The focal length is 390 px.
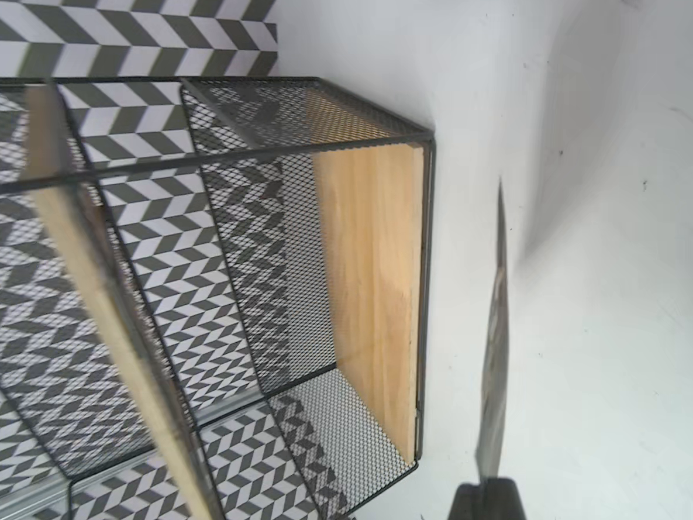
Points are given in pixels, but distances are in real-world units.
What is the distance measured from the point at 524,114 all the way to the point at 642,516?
0.590ft

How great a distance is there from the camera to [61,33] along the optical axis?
0.387m

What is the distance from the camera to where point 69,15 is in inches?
14.99

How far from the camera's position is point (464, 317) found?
0.230m

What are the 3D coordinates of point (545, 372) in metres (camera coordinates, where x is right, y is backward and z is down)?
(0.101, -0.182, 0.054)

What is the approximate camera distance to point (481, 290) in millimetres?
210

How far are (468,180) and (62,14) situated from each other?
356 millimetres

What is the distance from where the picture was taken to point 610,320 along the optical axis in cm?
14.1

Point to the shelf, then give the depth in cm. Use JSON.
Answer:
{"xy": [368, 293], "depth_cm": 33.6}

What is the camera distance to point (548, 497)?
0.203 metres

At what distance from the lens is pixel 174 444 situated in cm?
23.2

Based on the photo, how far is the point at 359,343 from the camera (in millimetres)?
385

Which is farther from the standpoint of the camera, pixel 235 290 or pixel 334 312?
pixel 235 290

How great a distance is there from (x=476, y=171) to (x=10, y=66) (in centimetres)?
38.9

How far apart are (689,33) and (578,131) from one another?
4.5 centimetres

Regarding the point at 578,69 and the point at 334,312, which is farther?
the point at 334,312

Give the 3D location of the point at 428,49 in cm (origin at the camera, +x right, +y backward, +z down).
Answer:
(4.4, -20.4, -10.3)

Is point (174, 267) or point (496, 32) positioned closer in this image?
point (496, 32)

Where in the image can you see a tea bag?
(493,330)
